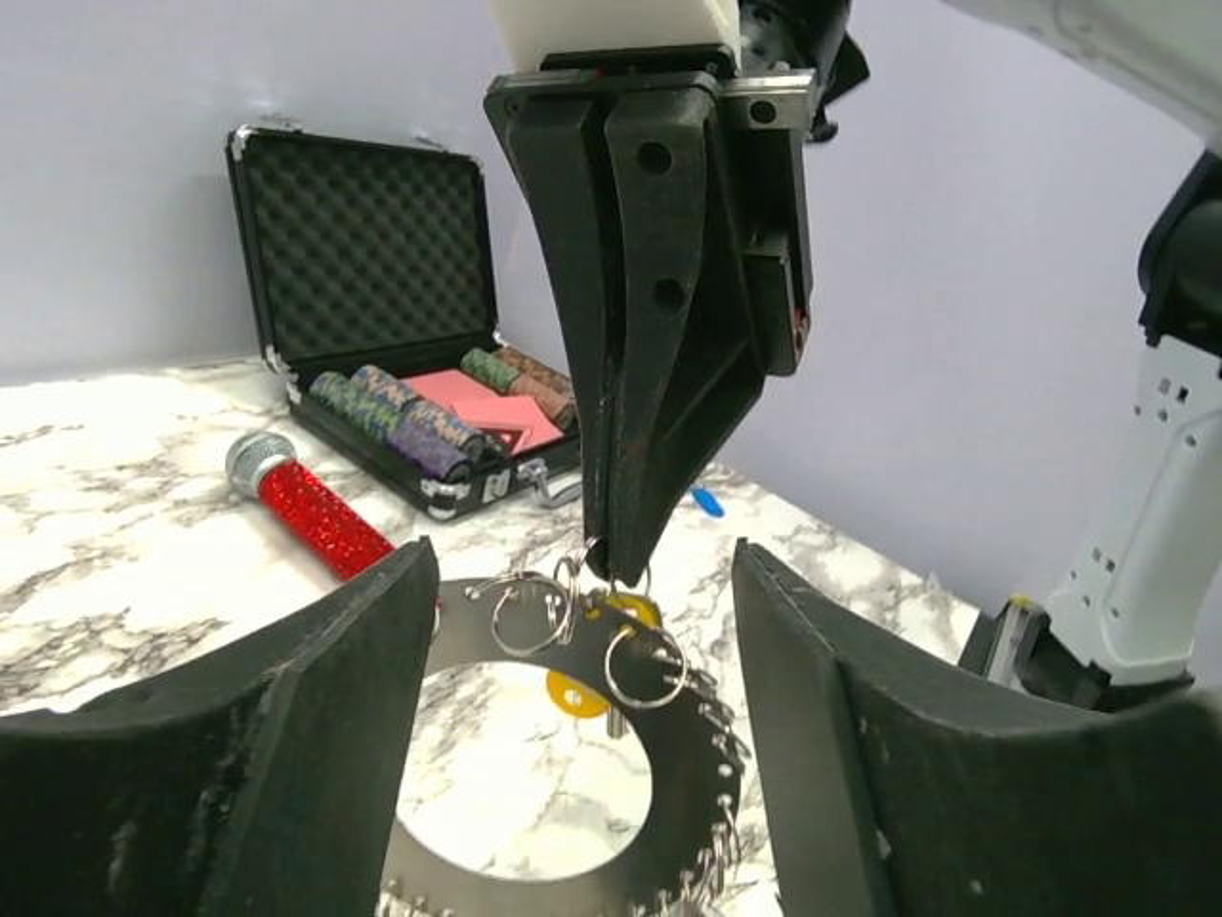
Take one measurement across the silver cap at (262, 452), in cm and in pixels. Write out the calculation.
Physical size: about 4.9 cm
Endpoints: (231, 484), (280, 435)
Size in the image = sqrt((280 - 231)^2 + (484 - 435)^2) = 69 px
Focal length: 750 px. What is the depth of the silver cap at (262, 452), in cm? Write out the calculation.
Depth = focal length * physical size / size in the image = 750 * 4.9 / 69 = 53.3 cm
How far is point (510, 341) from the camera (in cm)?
105.9
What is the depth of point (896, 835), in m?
0.065
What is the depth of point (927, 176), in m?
0.718
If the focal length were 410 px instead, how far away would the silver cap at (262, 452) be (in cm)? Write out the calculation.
Depth = focal length * physical size / size in the image = 410 * 4.9 / 69 = 29.1 cm
